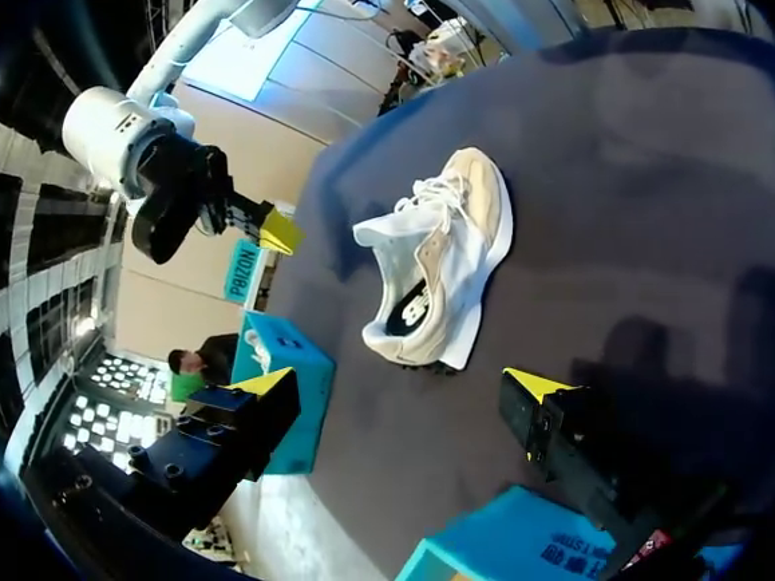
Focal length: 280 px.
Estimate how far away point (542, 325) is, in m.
0.264
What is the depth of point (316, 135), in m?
2.130
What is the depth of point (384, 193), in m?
0.579
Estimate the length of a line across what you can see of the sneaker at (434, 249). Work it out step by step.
True size ≈ 21.8 cm
Edges: (428, 178), (445, 364)
Size in the image = √((445 - 428)² + (364 - 178)²) = 187 px
